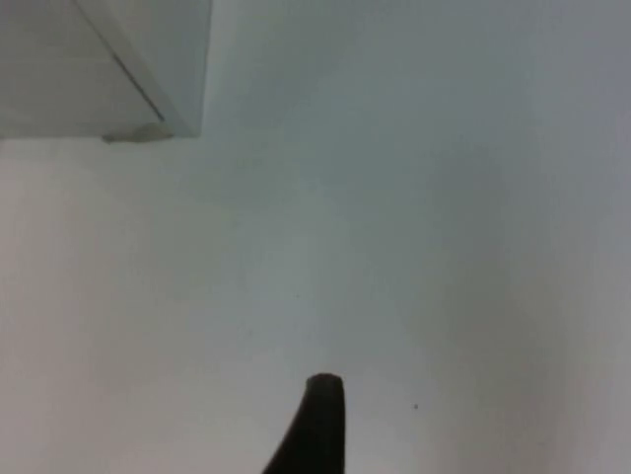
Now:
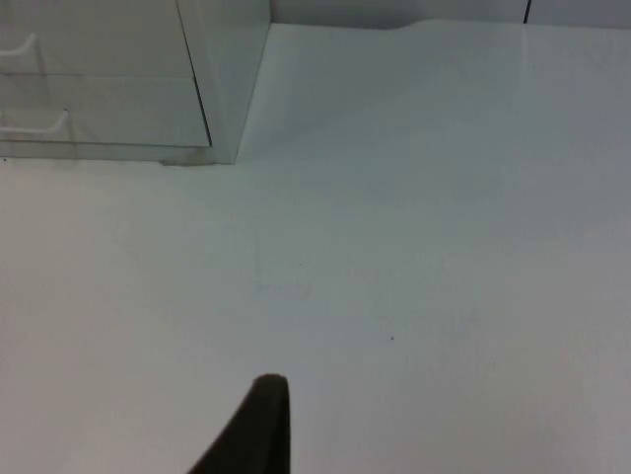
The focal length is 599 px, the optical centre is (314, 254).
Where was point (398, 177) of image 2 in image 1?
[415, 148]
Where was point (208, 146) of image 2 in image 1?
[159, 121]
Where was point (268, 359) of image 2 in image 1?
[258, 438]
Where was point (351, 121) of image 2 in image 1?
[350, 53]
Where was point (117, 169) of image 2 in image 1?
[49, 150]
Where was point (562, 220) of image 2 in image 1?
out of view
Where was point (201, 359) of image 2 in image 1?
[179, 439]
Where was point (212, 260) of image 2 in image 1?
[181, 292]
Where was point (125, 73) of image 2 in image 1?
[19, 57]
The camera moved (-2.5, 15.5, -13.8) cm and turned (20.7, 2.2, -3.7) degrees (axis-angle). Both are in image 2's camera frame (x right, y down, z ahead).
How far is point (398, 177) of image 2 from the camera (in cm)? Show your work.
Same point in image 1: (415, 148)
Lens distortion: small
Without the rotation = (415, 148) rotated by (-20.7, -2.2, 3.7) degrees = (391, 373)
Disparity in y = 373 − 177 = 196 px
Pixels from centre = 373 − 254 = 119 px
Depth = (focal length × move down − pixels from centre × move ahead) ÷ disparity = (599 × 15.5 − 119 × (-13.8)) ÷ 196 = (9284.5 − (-1642.2)) ÷ 196 = 10926.7 ÷ 196 = 55.7 cm
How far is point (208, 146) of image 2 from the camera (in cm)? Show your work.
Same point in image 1: (159, 121)
Lens distortion: small
Without the rotation = (159, 121) rotated by (-20.7, -2.2, 3.7) degrees = (139, 329)
Disparity in y = 329 − 146 = 183 px
Pixels from centre = 329 − 254 = 75 px
Depth = (focal length × move down − pixels from centre × move ahead) ÷ disparity = (599 × 15.5 − 75 × (-13.8)) ÷ 183 = (9284.5 − (-1035)) ÷ 183 = 10319.5 ÷ 183 = 56.4 cm
